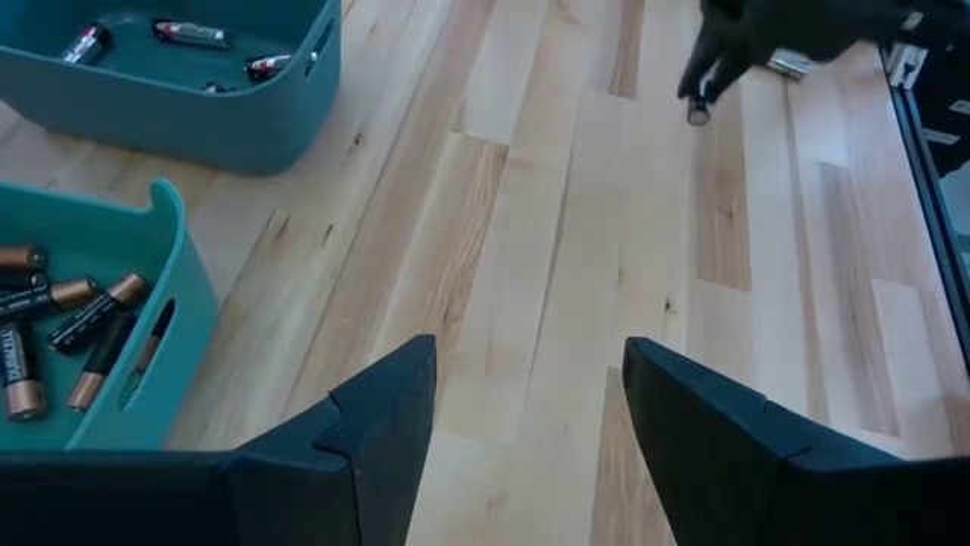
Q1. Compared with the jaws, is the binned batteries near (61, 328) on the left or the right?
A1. left

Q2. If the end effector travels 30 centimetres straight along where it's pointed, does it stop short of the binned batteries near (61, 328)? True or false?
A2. False

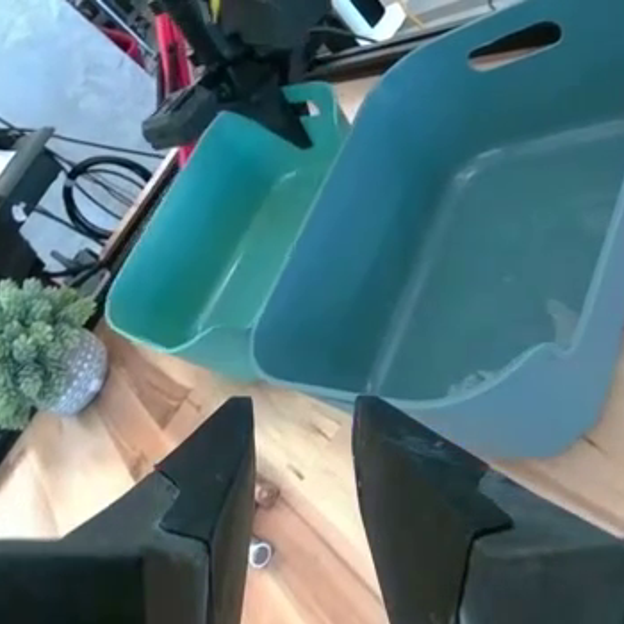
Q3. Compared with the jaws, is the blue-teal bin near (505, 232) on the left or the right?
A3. right

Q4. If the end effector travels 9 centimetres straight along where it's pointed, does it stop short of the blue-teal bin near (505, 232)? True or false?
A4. True

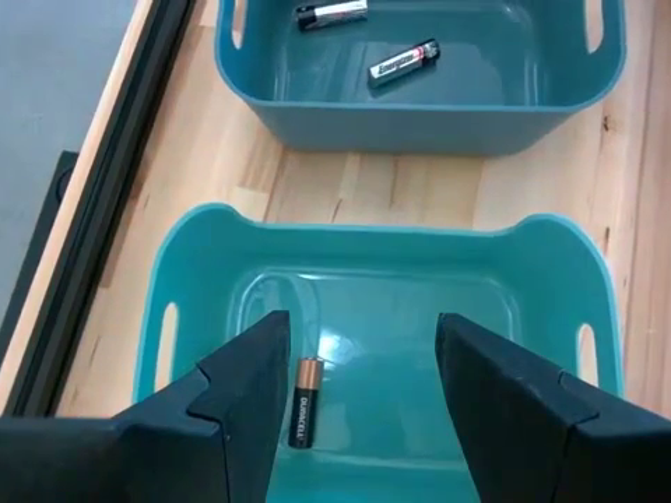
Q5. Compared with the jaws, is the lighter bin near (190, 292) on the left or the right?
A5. left

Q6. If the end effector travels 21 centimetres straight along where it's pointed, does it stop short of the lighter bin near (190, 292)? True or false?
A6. False

